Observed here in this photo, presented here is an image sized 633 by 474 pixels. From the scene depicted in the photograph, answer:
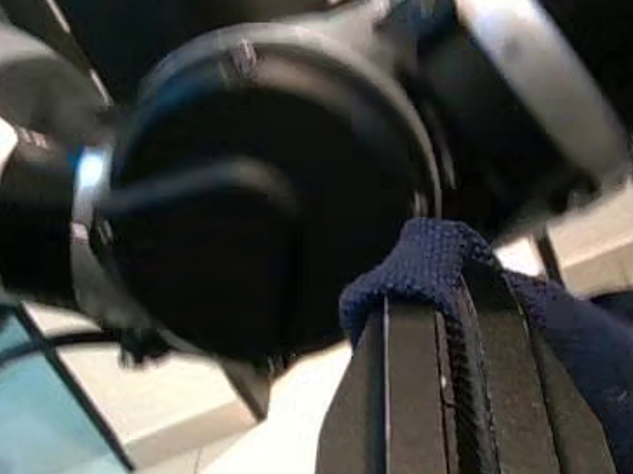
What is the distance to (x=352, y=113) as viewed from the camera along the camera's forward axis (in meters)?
0.134

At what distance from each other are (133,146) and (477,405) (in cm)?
10.5

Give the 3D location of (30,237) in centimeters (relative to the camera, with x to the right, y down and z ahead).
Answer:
(-7.7, 0.0, 19.8)

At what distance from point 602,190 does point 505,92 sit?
0.032m

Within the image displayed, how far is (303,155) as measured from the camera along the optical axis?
13.8 centimetres

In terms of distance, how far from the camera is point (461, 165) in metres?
0.147

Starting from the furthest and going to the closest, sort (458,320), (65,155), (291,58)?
(65,155) → (291,58) → (458,320)

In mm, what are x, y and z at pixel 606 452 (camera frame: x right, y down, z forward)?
(30, 22, 71)

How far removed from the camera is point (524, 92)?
139mm

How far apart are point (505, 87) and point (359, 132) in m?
0.033

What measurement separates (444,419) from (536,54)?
90mm

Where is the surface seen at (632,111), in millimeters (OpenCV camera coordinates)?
(68, -27, 144)

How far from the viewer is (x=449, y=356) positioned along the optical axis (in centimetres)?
8.1

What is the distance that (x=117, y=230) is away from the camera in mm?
162

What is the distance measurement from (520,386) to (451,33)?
0.285ft

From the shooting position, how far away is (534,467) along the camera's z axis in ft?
0.225

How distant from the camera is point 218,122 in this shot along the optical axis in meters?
0.140

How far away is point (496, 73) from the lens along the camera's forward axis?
13.9 cm

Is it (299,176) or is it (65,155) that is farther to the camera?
(65,155)

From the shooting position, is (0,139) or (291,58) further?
(0,139)

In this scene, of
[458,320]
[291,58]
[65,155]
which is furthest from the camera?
[65,155]

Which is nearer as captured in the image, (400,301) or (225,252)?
(400,301)

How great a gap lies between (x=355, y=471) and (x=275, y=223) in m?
0.077
